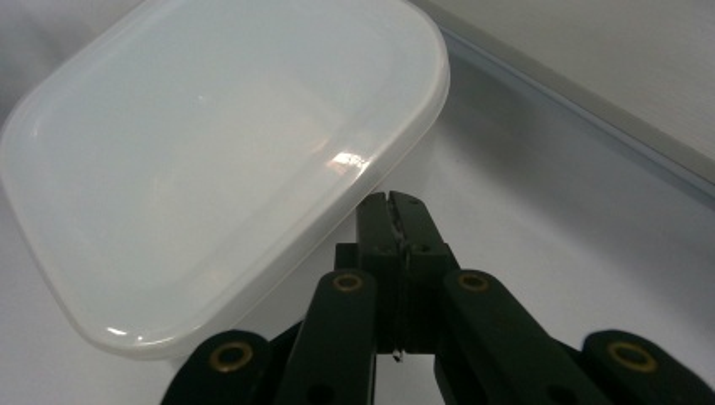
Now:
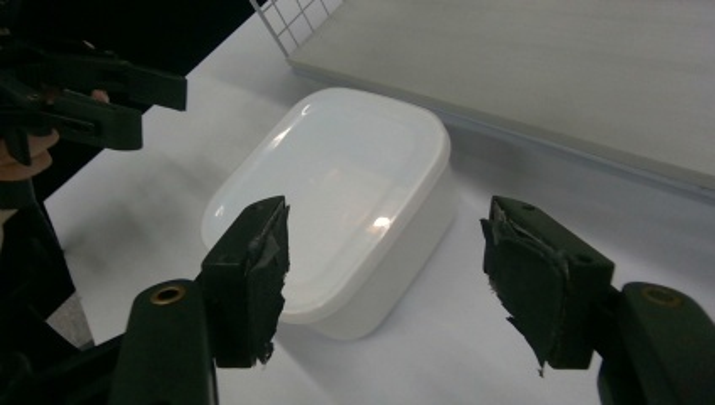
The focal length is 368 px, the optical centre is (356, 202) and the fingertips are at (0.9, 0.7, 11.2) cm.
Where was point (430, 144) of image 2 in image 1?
[420, 77]
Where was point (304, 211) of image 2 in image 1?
[174, 149]
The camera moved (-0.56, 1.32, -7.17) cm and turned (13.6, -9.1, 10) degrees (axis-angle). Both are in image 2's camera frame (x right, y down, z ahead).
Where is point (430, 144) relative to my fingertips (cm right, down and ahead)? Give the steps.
Same point in image 1: (420, 77)
Lens distortion: small
Corrected for the turn = (420, 77) rotated by (-13.6, 9.1, -10) degrees = (462, 152)
Shift in x = 462 - 430 = 32 px
Pixels from centre = 462 - 356 = 106 px
Depth = (focal length * move right - pixels from centre * move ahead) / shift = (368 * (-0.56) - 106 * (-7.17)) / 32 = (-206.08 - (-760.02)) / 32 = 553.94 / 32 = 17.3 cm
Right of the camera = (x - centre x) * depth / focal length = (430 - 356) * 17.3 / 368 = 3.5 cm
Down from the camera = (y - centre y) * depth / focal length = (144 - 202) * 17.3 / 368 = -2.7 cm
From the fingertips = (right, down, depth) - fingertips = (3.5, -2.7, 17.3) - (0.9, 0.7, 11.2) = (2.6, -3.4, 6.1) cm
Is that point where the fingertips would close? no
